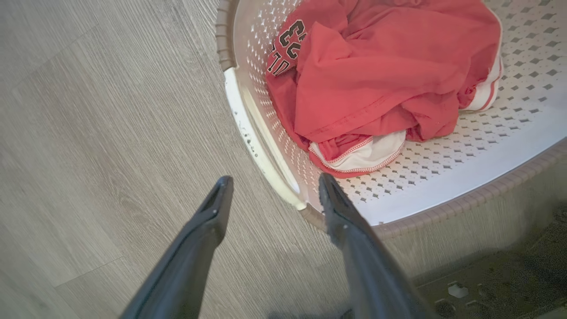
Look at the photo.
Length of the straight line joining the point at (x=177, y=164) and the point at (x=117, y=201)? I need it in cm.
12.2 centimetres
What distance separates the point at (x=433, y=280) from the camera? I need it in cm.
35.5 centimetres
Which is farther from the spot the photo was taken from, the point at (x=407, y=126) or the point at (x=117, y=201)?
The point at (x=117, y=201)
Work out how far the point at (x=177, y=164) is from the camera's viewpoint. I need it in cm.
32.5 centimetres
Which one is more distant from the lens: the point at (x=492, y=190) or the point at (x=522, y=66)?
The point at (x=522, y=66)
The point at (x=252, y=44) — depth? I need it in cm.
19.8 centimetres
